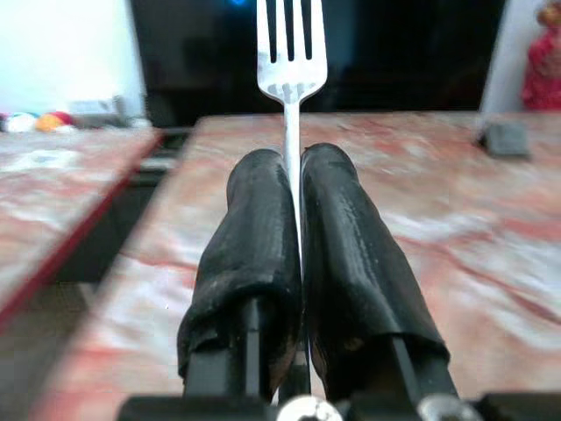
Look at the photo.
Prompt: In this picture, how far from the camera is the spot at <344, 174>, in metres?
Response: 0.082 m

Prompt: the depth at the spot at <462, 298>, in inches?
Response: 11.9 in

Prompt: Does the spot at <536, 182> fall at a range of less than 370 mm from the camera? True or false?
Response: False

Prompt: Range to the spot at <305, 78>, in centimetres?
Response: 11.5 cm

